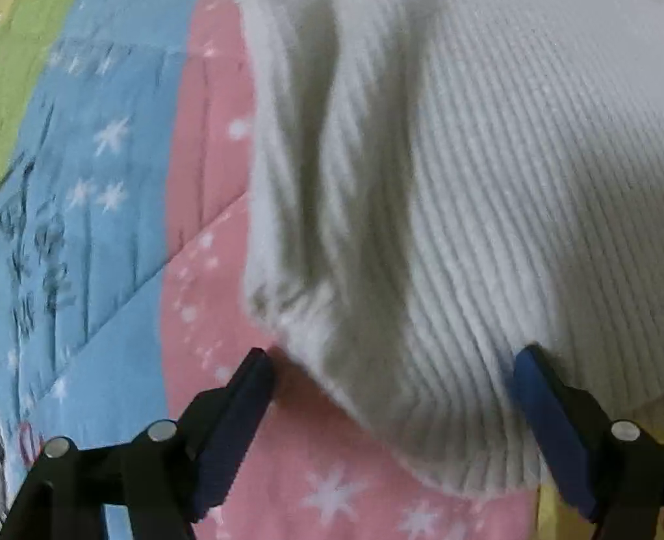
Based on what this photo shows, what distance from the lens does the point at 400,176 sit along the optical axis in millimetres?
129

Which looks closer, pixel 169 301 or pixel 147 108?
pixel 169 301

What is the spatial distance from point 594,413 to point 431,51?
0.147 meters

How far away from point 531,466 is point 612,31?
21.0cm

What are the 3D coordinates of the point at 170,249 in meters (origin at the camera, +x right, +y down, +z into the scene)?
(-0.065, -0.007, 0.150)

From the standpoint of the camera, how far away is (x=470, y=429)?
10.9 centimetres

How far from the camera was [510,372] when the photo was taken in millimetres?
109

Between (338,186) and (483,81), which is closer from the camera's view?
(338,186)

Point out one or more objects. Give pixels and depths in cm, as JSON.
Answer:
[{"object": "cream ribbed sweater", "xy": [521, 154], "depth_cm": 12.8}]

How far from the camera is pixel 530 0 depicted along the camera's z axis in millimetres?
154

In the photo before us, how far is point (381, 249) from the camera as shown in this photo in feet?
0.404

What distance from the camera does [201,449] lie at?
0.249 feet

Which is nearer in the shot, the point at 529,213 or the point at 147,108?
the point at 529,213

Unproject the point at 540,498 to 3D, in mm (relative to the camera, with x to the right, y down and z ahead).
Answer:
(66, 79, 105)

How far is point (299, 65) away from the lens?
5.43 inches

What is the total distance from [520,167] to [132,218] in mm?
156

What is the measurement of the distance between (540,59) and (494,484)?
0.563 ft

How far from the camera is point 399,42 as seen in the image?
0.470 ft
